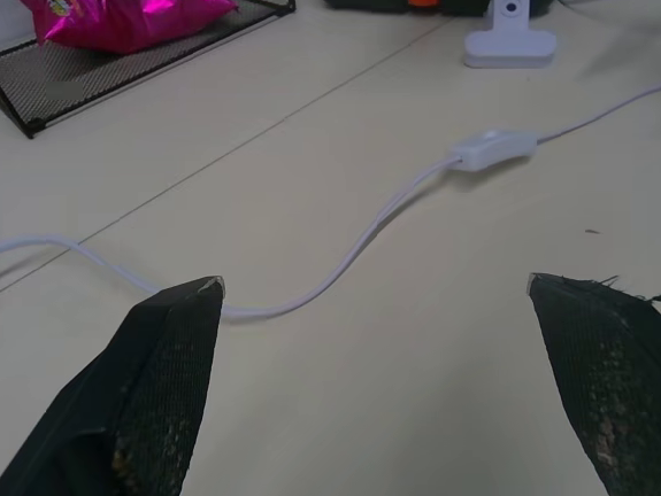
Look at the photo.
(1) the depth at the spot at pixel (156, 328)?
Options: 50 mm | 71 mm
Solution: 71 mm
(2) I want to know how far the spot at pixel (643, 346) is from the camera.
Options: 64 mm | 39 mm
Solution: 64 mm
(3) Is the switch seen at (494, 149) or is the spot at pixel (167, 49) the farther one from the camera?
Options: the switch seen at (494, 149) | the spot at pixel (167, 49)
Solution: the spot at pixel (167, 49)
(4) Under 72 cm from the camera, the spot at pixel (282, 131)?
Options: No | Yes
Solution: Yes
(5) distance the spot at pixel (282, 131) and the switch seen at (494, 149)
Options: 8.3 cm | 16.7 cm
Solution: 16.7 cm
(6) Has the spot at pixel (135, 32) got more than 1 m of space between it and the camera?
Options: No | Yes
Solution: No
